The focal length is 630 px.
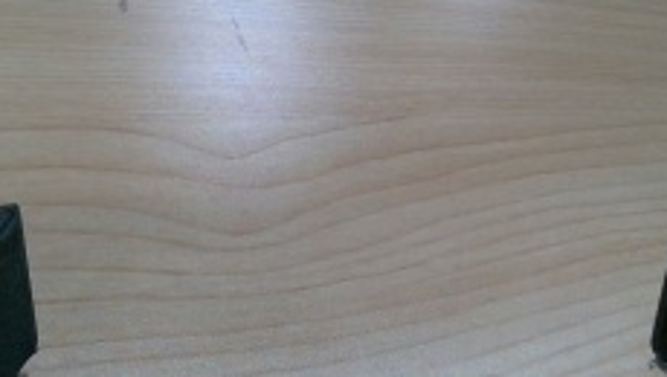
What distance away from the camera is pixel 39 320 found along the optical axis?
0.116m

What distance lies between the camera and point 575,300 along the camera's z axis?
0.159 m

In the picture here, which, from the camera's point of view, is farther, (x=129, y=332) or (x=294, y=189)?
(x=294, y=189)

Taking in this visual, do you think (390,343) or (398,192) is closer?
(390,343)

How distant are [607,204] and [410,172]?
6.0cm

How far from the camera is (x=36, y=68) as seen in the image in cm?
16.3

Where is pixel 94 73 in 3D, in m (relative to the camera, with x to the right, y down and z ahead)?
(-0.065, -0.031, 0.168)

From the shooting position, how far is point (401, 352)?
135mm

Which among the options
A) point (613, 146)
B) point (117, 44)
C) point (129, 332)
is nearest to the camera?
point (129, 332)

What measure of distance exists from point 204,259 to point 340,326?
0.033 meters

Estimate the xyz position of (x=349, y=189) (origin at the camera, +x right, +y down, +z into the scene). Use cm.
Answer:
(0.4, 0.1, 16.4)

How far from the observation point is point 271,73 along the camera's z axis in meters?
0.189

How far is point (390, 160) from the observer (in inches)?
6.92

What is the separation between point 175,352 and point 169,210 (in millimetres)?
36

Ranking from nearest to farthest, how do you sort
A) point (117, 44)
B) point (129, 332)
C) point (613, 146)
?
point (129, 332), point (117, 44), point (613, 146)

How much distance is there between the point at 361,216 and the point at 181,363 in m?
0.060

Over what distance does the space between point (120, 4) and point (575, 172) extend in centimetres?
14.8

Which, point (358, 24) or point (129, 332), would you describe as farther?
point (358, 24)

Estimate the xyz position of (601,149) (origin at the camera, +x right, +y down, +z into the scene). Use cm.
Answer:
(8.4, -1.2, 20.7)

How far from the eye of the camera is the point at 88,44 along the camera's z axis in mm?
175

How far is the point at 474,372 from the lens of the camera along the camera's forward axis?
13.6 centimetres

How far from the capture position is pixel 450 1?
0.818ft

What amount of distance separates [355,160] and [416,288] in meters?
0.041
